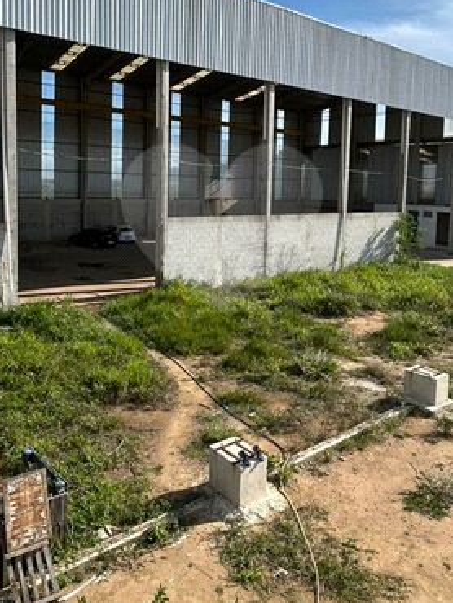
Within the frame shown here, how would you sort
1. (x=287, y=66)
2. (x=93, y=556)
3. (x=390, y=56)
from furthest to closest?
(x=390, y=56), (x=287, y=66), (x=93, y=556)

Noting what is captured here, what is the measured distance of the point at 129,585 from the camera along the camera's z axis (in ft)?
15.1

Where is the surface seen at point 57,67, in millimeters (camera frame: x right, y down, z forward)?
(-6939, -9700, 20291)

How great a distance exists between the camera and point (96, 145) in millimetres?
23799

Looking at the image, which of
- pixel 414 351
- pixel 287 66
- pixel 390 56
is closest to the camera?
pixel 414 351

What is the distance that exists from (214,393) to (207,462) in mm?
2137

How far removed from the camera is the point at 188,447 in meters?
6.88

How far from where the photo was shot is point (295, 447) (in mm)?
6956

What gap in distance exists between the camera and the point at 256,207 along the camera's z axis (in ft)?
88.2

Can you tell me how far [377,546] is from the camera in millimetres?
5208

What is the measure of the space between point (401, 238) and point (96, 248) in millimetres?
13258

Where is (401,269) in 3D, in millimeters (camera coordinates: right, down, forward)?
(6413, -1316, 19252)

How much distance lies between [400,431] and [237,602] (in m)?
3.99

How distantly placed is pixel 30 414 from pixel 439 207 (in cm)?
2550

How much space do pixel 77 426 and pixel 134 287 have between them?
8.80 m

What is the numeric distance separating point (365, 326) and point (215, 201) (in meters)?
13.6

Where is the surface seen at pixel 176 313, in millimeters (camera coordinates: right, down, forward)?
(-1147, 178, 12257)

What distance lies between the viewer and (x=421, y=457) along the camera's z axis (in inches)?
272

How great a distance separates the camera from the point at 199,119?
24003mm

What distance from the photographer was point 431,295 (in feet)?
49.7

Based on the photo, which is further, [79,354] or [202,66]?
[202,66]

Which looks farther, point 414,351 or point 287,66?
point 287,66

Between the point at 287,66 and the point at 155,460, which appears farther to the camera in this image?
the point at 287,66
